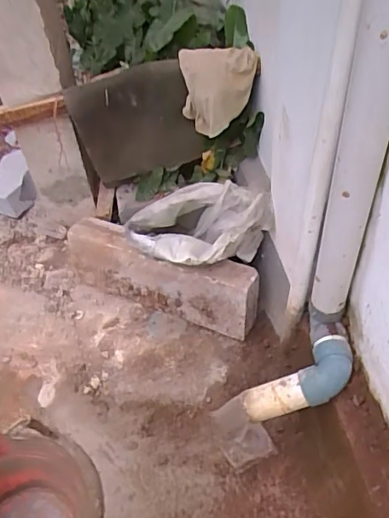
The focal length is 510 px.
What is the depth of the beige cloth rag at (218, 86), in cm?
149.8
